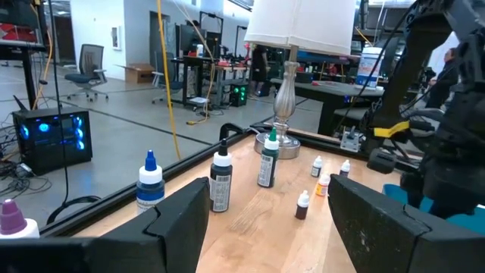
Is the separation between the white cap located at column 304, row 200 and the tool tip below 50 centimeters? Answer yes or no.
Yes.
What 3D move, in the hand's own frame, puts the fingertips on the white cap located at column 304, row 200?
Right: 8.7 centimeters, down: 17.7 centimeters, forward: 24.8 centimeters.
